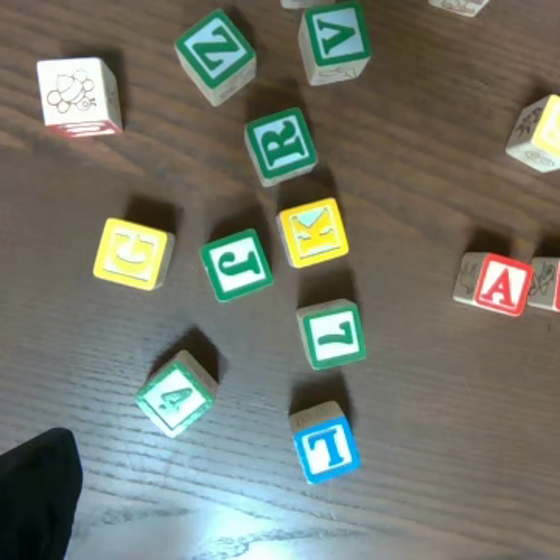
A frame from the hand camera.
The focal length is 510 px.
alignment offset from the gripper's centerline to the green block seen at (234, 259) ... left: 4.2cm, down: 3.0cm
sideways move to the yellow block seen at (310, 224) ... left: 0.4cm
